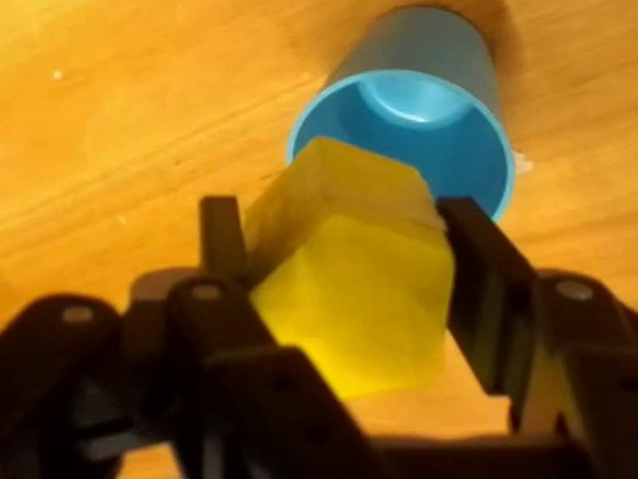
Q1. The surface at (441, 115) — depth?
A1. Relative to the camera, the surface at (441, 115) sits at a depth of 33.8 centimeters.

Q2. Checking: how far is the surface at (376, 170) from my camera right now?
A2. The depth of the surface at (376, 170) is 16.7 centimeters.

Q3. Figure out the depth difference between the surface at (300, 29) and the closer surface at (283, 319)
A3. The distance from the camera to the surface at (300, 29) minus the distance to the surface at (283, 319) comes out to 20.8 centimeters.

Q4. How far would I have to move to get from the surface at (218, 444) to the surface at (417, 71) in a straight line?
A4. Measured point to point, the surface at (218, 444) and the surface at (417, 71) are 18.7 centimeters apart.

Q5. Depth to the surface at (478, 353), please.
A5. The image puts the surface at (478, 353) at a depth of 15.2 centimeters.

